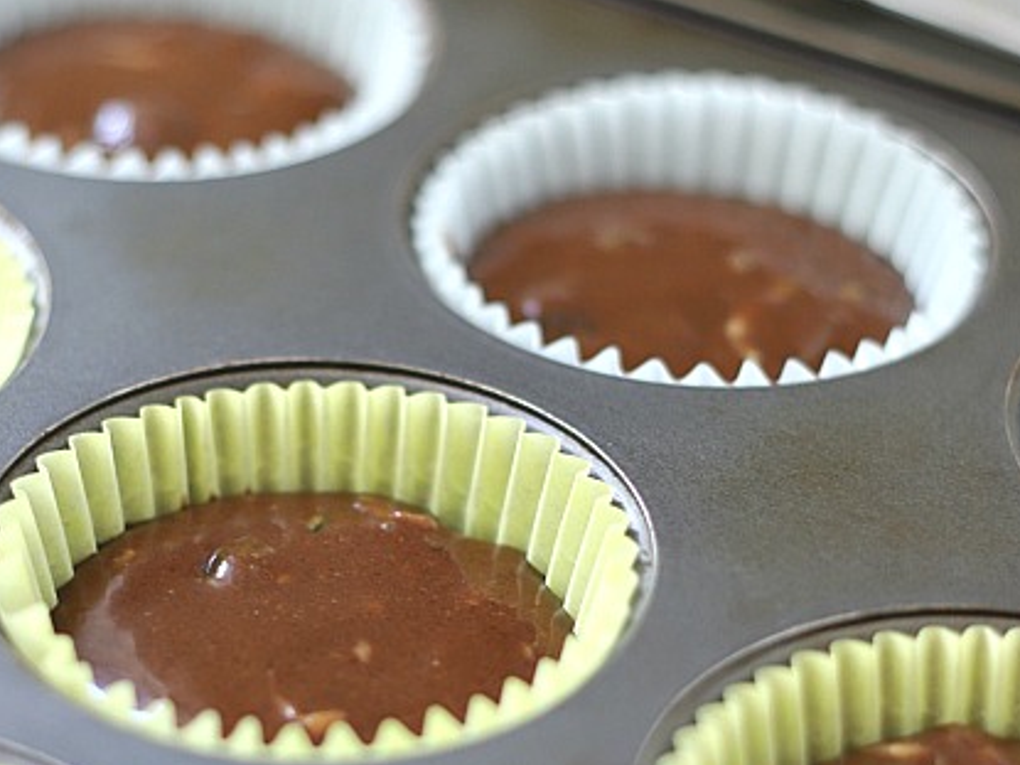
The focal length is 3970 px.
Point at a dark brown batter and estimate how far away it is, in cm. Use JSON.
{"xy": [308, 611], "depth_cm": 42.8}
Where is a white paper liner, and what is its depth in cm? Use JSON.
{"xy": [716, 163], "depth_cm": 49.4}
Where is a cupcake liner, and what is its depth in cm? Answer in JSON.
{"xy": [315, 453], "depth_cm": 44.4}
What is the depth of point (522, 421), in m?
0.438
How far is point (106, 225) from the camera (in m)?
0.464
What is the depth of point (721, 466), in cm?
43.2
